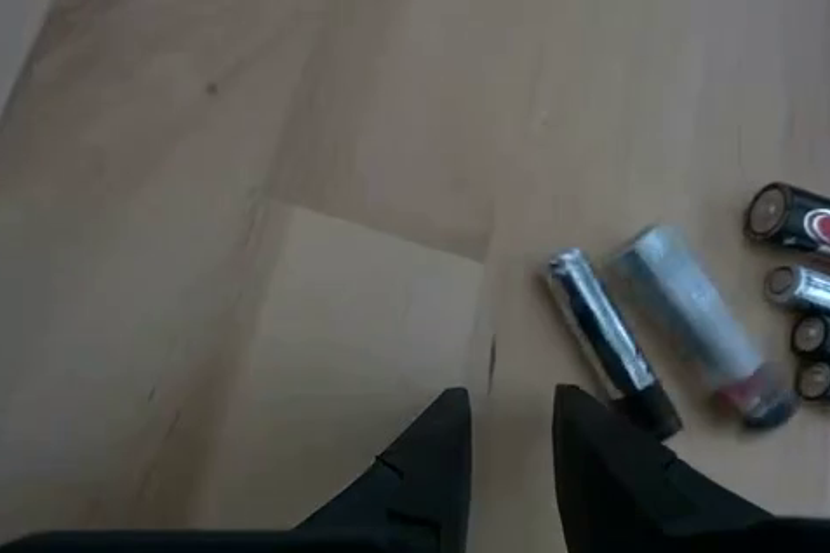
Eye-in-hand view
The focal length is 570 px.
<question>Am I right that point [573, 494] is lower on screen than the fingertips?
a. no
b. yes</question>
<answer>b. yes</answer>
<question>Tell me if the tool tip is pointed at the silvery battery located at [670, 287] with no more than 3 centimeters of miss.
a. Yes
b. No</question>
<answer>b. No</answer>
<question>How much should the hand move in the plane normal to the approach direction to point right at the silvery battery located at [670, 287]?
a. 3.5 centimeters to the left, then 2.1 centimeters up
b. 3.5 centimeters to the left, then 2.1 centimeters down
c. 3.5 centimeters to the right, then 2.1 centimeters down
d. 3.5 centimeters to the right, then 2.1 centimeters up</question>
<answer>d. 3.5 centimeters to the right, then 2.1 centimeters up</answer>
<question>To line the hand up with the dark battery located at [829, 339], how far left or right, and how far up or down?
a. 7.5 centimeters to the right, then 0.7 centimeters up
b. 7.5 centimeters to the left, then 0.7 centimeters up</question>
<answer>a. 7.5 centimeters to the right, then 0.7 centimeters up</answer>
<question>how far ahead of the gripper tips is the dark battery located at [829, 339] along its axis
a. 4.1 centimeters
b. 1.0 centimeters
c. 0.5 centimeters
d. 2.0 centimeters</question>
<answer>d. 2.0 centimeters</answer>
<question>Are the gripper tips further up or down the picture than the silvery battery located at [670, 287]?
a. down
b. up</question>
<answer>a. down</answer>
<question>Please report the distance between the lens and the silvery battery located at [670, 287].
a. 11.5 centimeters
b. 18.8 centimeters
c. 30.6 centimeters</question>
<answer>a. 11.5 centimeters</answer>
